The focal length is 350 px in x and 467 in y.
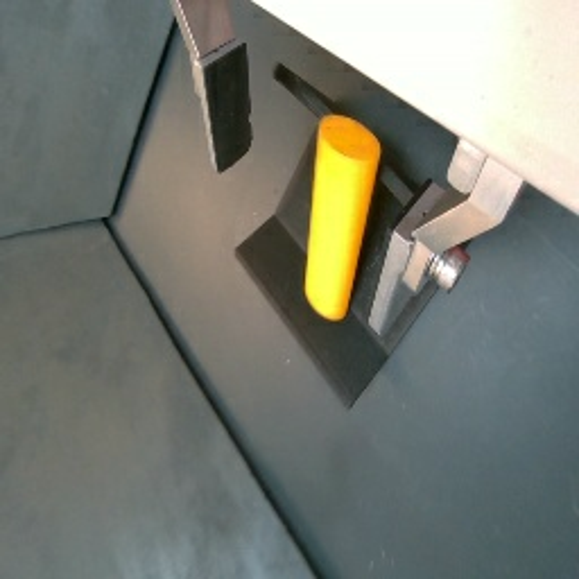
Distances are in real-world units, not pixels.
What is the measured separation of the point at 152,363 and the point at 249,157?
0.178 metres

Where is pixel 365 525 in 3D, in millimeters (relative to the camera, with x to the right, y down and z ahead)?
(64, 138, 272)

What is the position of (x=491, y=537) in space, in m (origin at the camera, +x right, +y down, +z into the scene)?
(0.135, 0.120, 0.225)

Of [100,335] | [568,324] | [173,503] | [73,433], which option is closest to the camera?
[568,324]

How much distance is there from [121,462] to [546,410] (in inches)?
12.87

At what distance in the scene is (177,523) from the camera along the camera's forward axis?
300mm

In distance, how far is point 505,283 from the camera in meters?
0.210

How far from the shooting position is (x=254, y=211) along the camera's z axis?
11.80 inches

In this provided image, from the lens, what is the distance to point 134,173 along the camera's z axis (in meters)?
0.376

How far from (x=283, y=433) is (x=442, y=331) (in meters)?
0.147

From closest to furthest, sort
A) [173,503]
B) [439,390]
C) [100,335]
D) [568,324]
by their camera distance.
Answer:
[568,324] < [439,390] < [173,503] < [100,335]

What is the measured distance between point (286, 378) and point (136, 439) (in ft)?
0.483

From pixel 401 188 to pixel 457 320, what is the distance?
0.284 feet

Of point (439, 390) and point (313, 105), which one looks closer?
point (313, 105)

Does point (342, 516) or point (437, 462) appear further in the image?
point (342, 516)

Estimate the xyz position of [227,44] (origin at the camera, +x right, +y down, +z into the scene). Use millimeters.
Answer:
(-22, -74, 141)

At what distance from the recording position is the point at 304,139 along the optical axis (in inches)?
10.62

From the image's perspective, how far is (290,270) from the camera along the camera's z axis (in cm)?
26.4

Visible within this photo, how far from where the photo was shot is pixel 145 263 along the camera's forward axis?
380 millimetres

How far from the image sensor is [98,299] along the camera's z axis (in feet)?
1.215

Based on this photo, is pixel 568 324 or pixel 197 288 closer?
pixel 568 324

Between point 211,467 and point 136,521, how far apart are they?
7.0 centimetres

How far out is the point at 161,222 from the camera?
0.361 m
